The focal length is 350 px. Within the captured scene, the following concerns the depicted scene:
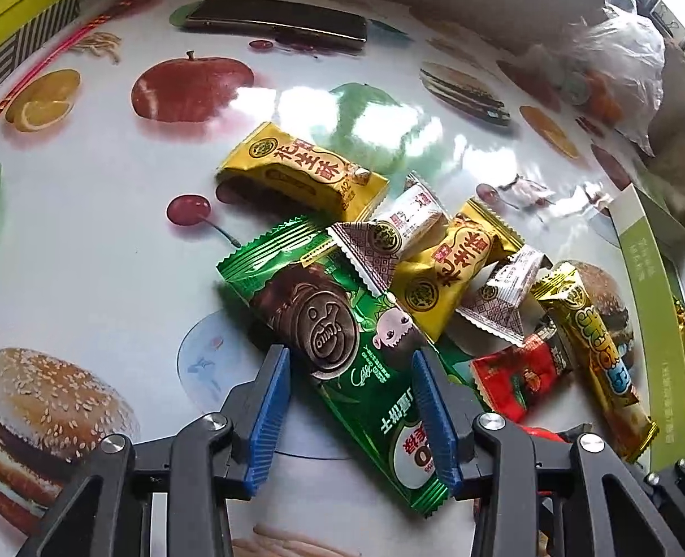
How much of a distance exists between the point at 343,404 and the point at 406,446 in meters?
0.028

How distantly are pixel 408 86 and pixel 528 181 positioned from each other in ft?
0.390

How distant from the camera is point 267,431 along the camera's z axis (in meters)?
0.085

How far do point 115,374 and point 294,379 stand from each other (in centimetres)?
7.1

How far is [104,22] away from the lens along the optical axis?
20.6 centimetres

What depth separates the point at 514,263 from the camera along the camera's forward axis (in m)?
0.160

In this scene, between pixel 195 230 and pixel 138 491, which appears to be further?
pixel 195 230

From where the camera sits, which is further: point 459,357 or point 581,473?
point 459,357

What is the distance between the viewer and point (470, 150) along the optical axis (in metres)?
0.222

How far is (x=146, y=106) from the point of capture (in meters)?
0.168

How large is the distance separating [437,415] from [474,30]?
0.526 metres

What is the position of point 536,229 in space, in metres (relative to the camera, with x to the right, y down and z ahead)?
(0.128, -0.031, 0.203)

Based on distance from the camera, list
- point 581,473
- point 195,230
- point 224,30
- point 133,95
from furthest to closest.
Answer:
point 224,30
point 133,95
point 195,230
point 581,473

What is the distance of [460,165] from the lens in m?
0.209

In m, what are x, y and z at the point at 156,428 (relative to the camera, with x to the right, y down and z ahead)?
(-0.068, 0.055, 0.105)

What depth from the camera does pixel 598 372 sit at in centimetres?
14.6

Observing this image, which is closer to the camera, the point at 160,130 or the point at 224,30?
the point at 160,130

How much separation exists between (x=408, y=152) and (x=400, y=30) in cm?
21.7

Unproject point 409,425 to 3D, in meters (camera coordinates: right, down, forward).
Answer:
(0.024, 0.053, 0.116)

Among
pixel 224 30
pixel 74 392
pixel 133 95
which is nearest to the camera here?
pixel 74 392

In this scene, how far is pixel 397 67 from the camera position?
0.834 ft

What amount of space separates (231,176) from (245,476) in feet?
0.449

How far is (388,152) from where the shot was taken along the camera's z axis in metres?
0.196
